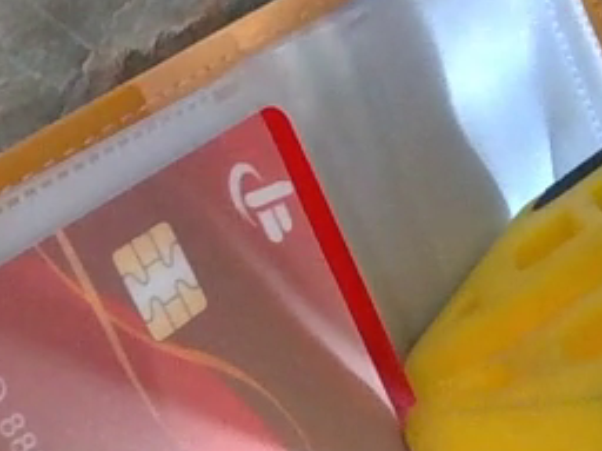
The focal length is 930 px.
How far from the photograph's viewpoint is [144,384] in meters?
0.094

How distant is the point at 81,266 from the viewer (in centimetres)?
9.2

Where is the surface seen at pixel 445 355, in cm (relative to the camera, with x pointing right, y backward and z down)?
(1.9, -12.5, 1.7)

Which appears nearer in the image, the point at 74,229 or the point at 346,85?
the point at 74,229

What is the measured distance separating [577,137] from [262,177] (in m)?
0.075

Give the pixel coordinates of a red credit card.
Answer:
(161,377)

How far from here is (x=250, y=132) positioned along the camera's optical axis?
10.9 cm

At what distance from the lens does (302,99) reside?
12.2 centimetres

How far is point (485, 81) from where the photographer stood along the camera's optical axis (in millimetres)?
149

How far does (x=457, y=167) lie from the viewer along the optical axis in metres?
0.143

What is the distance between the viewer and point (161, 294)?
97mm

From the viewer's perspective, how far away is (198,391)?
99 millimetres

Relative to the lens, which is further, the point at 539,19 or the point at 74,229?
the point at 539,19

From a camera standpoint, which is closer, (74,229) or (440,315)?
(74,229)

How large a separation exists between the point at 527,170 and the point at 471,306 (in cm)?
3.4

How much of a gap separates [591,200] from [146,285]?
69 millimetres

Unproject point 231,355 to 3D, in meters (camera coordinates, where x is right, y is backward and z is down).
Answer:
(-0.008, -0.103, 0.015)
